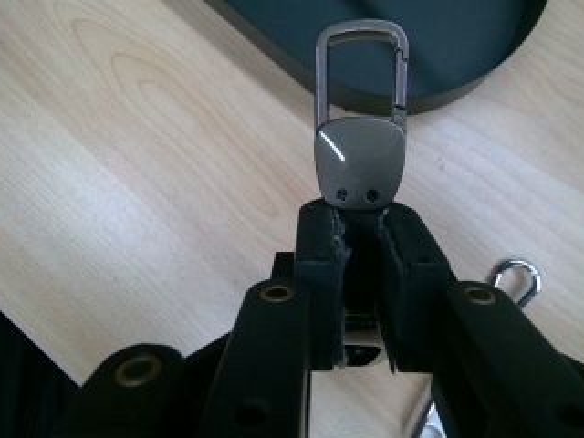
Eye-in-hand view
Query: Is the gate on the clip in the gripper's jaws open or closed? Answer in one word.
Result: Closed
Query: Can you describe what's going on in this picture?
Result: A black two-fingered gripper is holding a shiny grey metal clip with a rectangular loop over a light wood-grain surface. A dark tray or dish with a rounded rim sits at the top of the view, and another silver metal item with a looped end lies on the right, partly hidden by the gripper.
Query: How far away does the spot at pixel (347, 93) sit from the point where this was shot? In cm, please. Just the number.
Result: 19.0
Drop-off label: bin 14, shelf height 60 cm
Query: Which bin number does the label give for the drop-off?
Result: Bin 14
